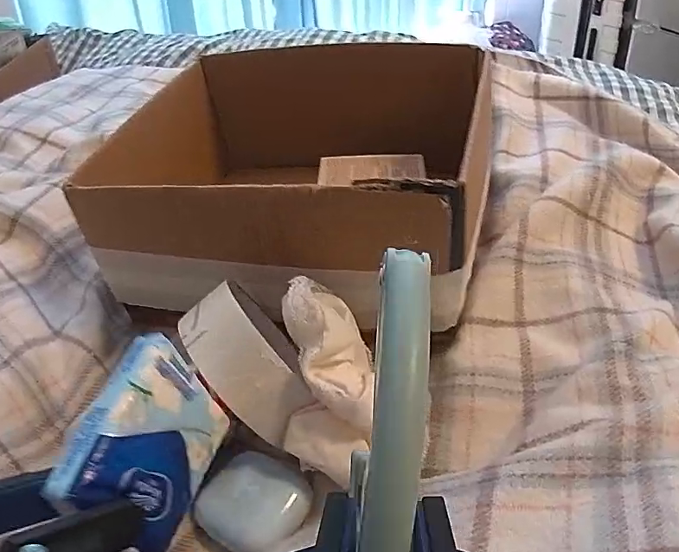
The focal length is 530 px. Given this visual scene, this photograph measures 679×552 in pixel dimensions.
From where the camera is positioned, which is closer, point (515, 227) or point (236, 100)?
point (515, 227)

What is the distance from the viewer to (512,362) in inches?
10.23

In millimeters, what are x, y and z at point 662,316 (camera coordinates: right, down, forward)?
(179, 16, 258)

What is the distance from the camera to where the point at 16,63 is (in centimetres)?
64.5

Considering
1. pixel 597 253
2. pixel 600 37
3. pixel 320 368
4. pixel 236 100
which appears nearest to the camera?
pixel 320 368

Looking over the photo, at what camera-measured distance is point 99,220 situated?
0.271 meters

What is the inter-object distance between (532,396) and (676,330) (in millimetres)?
99

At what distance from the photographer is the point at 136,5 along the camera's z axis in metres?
1.279

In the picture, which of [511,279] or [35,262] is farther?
[35,262]

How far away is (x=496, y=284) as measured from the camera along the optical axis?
298 mm

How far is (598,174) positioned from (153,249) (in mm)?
295

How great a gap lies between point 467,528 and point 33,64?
2.747ft

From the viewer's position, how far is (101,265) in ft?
0.976

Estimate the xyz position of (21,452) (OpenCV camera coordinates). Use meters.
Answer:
(-0.167, 0.082, 0.230)

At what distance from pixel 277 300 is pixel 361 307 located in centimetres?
4.4

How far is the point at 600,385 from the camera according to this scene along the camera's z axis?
0.218 meters

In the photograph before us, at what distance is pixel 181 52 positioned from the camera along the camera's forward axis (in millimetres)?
681
